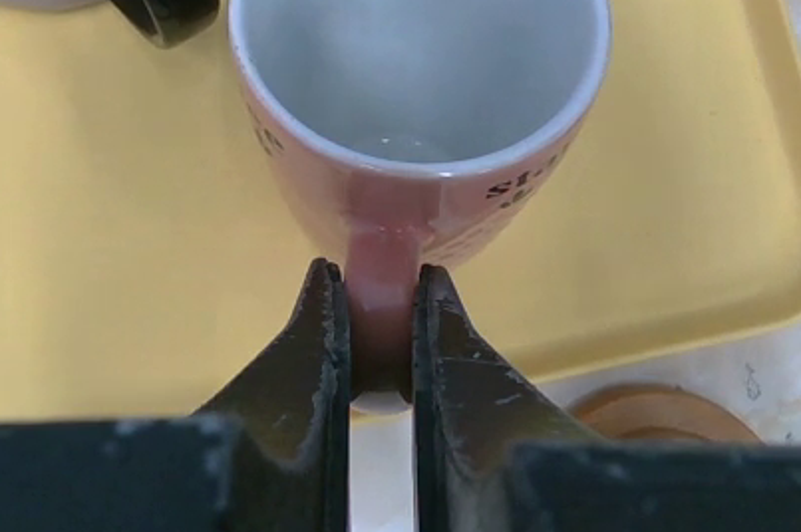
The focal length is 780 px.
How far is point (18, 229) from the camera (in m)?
0.20
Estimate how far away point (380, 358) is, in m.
0.13
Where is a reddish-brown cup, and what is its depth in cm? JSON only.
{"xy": [416, 6], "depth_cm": 17.1}
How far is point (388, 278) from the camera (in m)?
0.13
